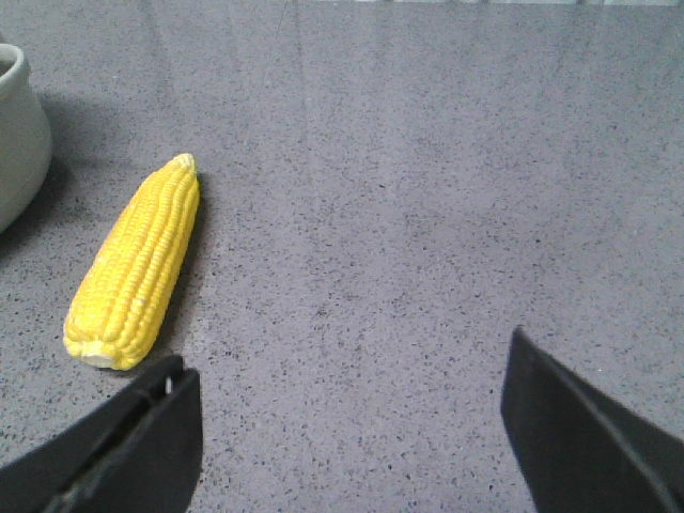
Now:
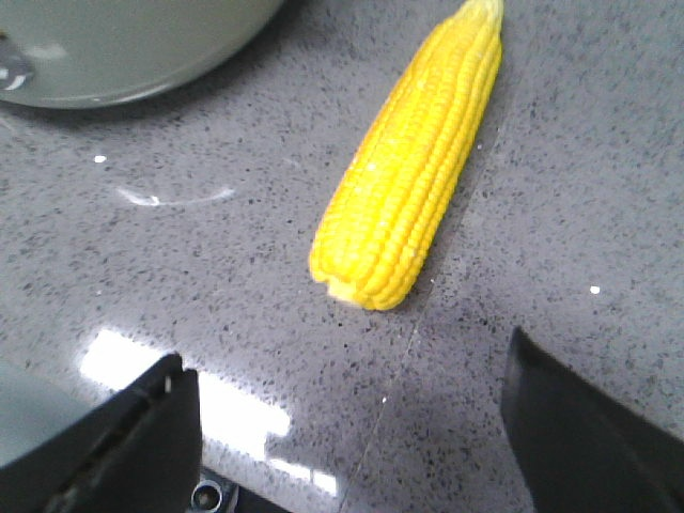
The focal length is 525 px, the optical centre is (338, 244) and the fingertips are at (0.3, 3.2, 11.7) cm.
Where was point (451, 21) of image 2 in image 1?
[155, 172]
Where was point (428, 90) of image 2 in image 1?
[138, 206]
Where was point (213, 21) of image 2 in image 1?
out of view
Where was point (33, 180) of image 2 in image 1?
out of view
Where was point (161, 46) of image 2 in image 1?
out of view
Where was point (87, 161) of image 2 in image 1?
out of view
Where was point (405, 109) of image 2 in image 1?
[123, 221]
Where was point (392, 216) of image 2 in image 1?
[119, 282]
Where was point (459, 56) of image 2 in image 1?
[159, 186]
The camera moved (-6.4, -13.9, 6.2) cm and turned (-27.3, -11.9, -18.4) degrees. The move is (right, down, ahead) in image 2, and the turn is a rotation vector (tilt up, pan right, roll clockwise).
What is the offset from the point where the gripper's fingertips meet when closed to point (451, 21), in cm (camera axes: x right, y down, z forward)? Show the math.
Same point in image 1: (155, 172)
Lens distortion: small
With the camera's turn undone = (155, 172) rotated by (27.3, 11.9, 18.4) degrees = (326, -161)
Disparity in y = -161 - 21 = -182 px
Pixels from centre = -161 - 244 = -405 px
Depth = (focal length * move down - pixels from centre * move ahead) / disparity = (525 * (-13.9) - (-405) * 6.2) / (-182) = (-7297.5 - (-2511)) / (-182) = -4786.5 / (-182) = 26.3 cm
Right of the camera ≈ 5.6 cm
Down from the camera ≈ -11.0 cm
Offset = (right, down, depth) - fingertips = (5.6, -11.0, 26.3) - (0.3, 3.2, 11.7) = (5.3, -14.2, 14.6) cm
Would closing now pinch that exact spot? no
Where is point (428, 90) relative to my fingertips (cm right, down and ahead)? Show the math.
Same point in image 1: (138, 206)
Lens distortion: small
With the camera's turn undone = (138, 206) rotated by (27.3, 11.9, 18.4) degrees = (298, -119)
Disparity in y = -119 - 90 = -209 px
Pixels from centre = -119 - 244 = -363 px
Depth = (focal length * move down - pixels from centre * move ahead) / disparity = (525 * (-13.9) - (-363) * 6.2) / (-209) = (-7297.5 - (-2250.6)) / (-209) = -5046.9 / (-209) = 24.1 cm
Right of the camera = (x - centre x) * depth / focal length = (428 - 338) * 24.1 / 525 = 4.1 cm
Down from the camera = (y - centre y) * depth / focal length = (90 - 244) * 24.1 / 525 = -7.1 cm
Offset = (right, down, depth) - fingertips = (4.1, -7.1, 24.1) - (0.3, 3.2, 11.7) = (3.8, -10.3, 12.4) cm
Would closing now pinch that exact spot? no
